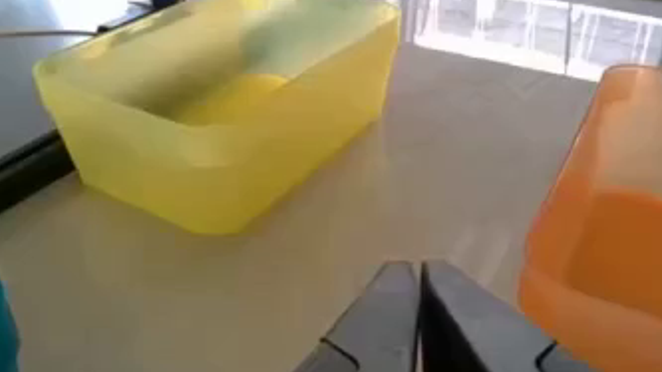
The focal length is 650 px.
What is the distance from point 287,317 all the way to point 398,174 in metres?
0.12

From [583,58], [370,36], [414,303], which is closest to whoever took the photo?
[414,303]

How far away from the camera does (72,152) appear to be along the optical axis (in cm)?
34.6

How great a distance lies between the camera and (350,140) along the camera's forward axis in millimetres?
394

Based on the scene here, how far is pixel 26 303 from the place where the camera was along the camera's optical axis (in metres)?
0.28

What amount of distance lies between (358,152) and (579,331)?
0.21m

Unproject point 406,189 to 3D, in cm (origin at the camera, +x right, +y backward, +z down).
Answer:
(4.1, -35.1, 0.2)

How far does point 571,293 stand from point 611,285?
0.359ft

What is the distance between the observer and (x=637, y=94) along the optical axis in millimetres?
321

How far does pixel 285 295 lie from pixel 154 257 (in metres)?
0.07

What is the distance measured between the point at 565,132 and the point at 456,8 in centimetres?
22.8

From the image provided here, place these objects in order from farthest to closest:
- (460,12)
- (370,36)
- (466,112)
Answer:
(460,12)
(466,112)
(370,36)

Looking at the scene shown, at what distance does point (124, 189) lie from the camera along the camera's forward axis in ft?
1.10

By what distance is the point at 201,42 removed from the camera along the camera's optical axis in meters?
0.42

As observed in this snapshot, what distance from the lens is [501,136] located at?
39.8 cm

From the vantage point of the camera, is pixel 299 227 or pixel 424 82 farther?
pixel 424 82

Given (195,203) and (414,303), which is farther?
(195,203)

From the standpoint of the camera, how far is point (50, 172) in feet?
1.17

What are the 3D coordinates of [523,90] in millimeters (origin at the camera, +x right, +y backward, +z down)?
(136, -451, -67)

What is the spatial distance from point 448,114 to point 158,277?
0.719 ft

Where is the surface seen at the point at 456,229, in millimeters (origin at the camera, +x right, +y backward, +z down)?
(63, -323, 22)

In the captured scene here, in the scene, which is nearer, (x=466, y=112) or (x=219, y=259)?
(x=219, y=259)

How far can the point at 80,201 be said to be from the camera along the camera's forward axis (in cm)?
34.4
